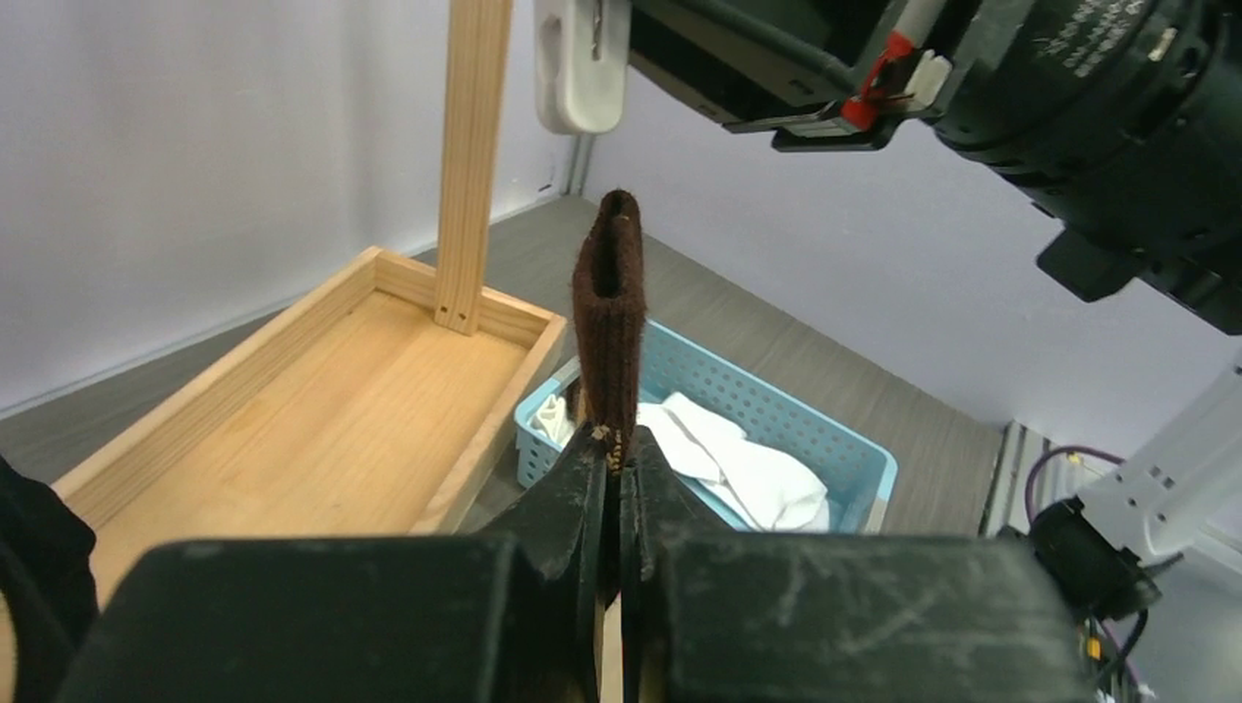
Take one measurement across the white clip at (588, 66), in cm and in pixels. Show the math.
Physical span ≈ 1.8 cm
Opposite edges: (536, 66), (626, 66)
Span in pixels = 626 - 536 = 90 px
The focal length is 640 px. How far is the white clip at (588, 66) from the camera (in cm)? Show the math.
Distance = focal length * physical span / span in pixels = 640 * 1.8 / 90 = 12.8 cm
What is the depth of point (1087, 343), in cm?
72.8
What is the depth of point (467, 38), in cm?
50.2
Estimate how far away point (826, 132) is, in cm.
14.2
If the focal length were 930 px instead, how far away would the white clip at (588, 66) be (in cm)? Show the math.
Distance = focal length * physical span / span in pixels = 930 * 1.8 / 90 = 18.6 cm
